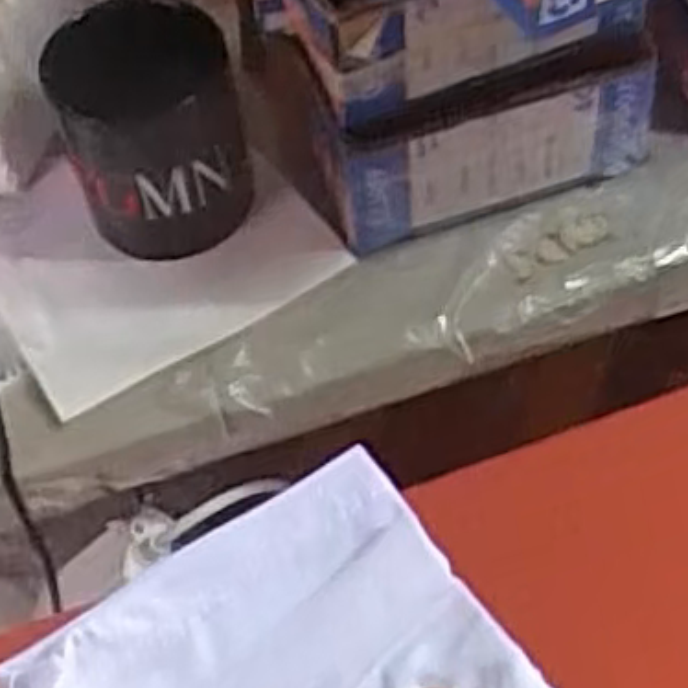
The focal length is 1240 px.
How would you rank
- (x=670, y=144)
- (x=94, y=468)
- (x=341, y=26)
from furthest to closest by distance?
(x=670, y=144)
(x=94, y=468)
(x=341, y=26)

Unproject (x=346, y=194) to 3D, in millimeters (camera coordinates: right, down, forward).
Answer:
(1, -69, 570)

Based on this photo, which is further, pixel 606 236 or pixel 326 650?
pixel 606 236

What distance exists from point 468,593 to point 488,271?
24.4cm

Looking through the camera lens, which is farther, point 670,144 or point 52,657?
point 670,144

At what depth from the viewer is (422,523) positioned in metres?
0.374

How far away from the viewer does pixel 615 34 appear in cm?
55.8

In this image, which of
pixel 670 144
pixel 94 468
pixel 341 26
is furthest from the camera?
pixel 670 144

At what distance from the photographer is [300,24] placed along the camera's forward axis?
1.809 feet

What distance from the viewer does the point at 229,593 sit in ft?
1.215

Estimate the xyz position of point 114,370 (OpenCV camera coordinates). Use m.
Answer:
(-0.101, 0.011, 0.561)

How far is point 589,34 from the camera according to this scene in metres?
0.555

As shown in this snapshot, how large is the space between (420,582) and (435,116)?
0.260 metres

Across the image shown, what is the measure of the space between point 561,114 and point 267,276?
159 mm

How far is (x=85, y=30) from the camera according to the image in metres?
0.559

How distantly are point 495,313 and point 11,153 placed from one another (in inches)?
9.86

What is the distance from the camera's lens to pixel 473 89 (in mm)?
546

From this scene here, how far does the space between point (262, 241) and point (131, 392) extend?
4.10 inches

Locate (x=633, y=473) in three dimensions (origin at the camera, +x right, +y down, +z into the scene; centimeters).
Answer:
(8.6, 3.8, 36.3)

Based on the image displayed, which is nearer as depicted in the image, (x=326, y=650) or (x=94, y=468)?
(x=326, y=650)

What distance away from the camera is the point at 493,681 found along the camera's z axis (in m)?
0.345

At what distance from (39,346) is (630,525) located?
0.319 meters

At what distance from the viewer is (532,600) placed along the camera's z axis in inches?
14.08
